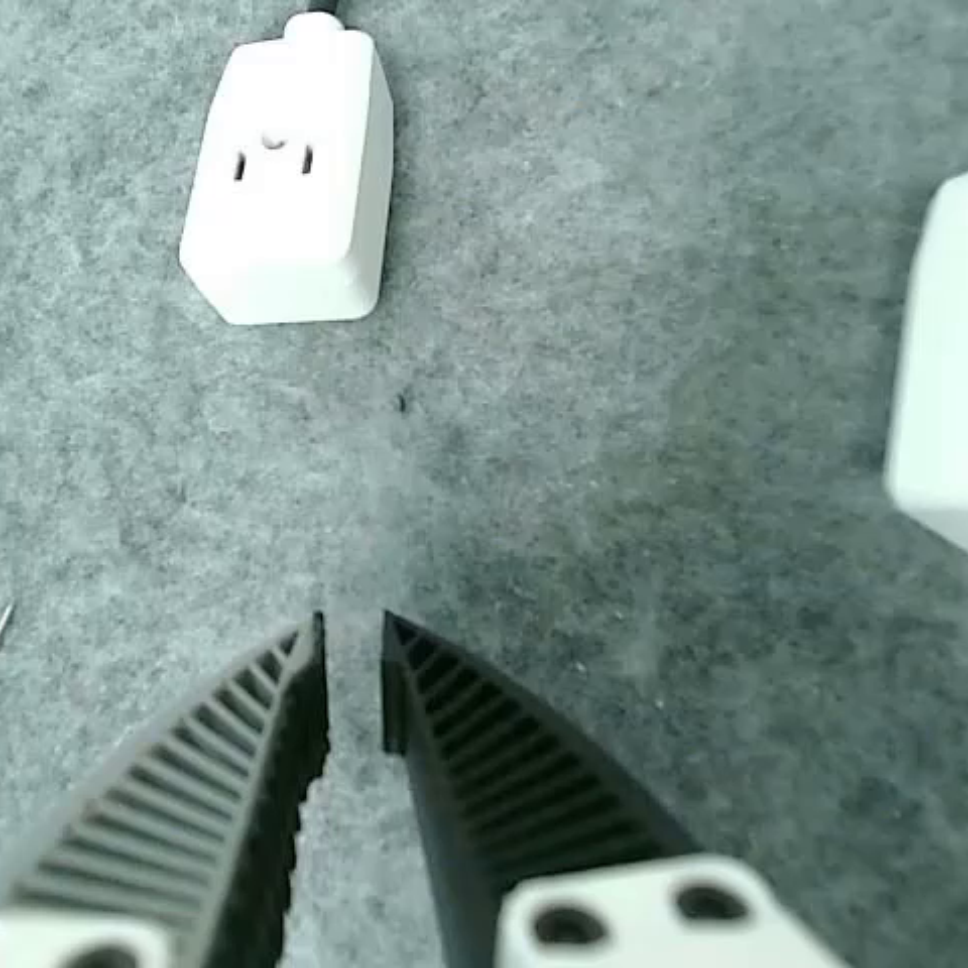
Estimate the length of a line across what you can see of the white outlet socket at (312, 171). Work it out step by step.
Real span ≈ 3.3 cm
Endpoints: (198, 158), (392, 181)
Span in the image = √((392 − 198)² + (181 − 158)²) = 195 px
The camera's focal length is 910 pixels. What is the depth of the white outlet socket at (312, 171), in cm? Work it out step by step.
Depth = focal length × real span ÷ span in the image = 910 × 3.3 ÷ 195 = 15.4 cm
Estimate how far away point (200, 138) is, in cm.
18.1
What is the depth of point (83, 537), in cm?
16.8
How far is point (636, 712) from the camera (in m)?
0.139
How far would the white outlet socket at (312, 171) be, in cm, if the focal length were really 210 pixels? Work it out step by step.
Depth = focal length × real span ÷ span in the image = 210 × 3.3 ÷ 195 = 3.6 cm
